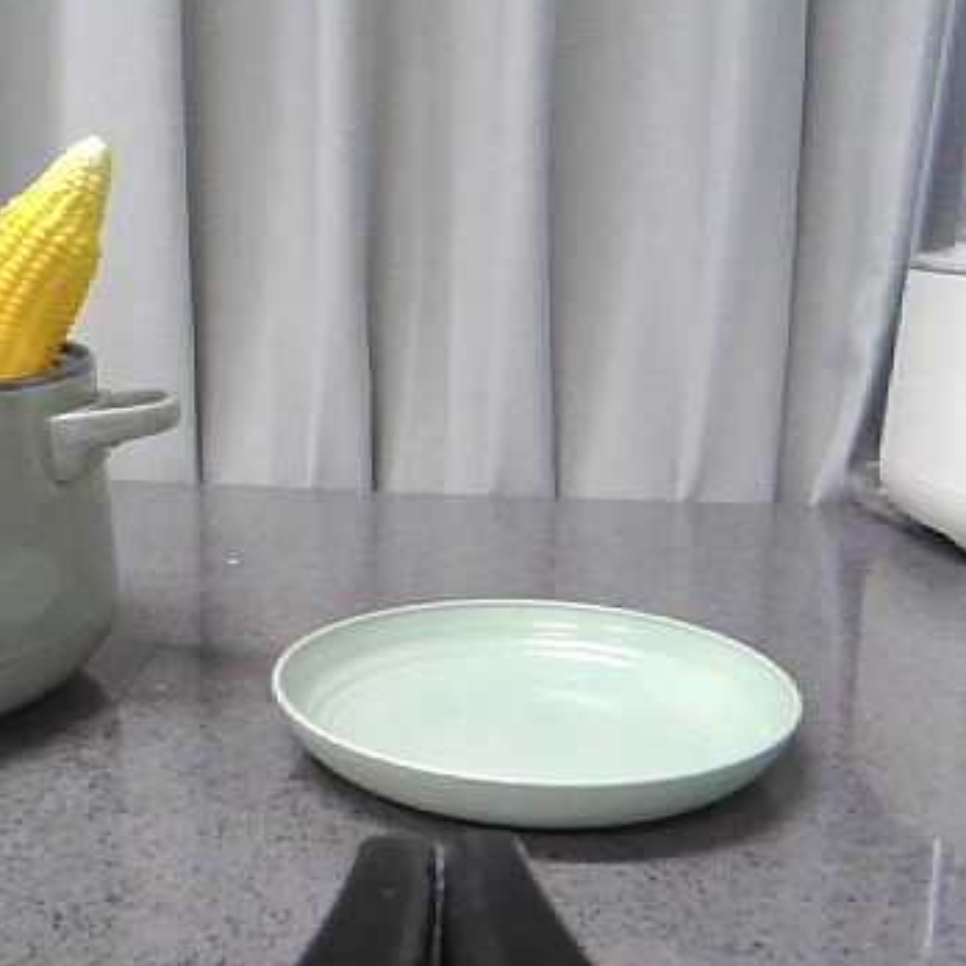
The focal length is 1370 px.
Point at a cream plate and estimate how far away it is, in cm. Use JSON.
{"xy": [503, 712], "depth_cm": 54.1}
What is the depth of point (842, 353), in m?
0.93
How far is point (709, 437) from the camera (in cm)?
94.4
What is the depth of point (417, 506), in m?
0.93
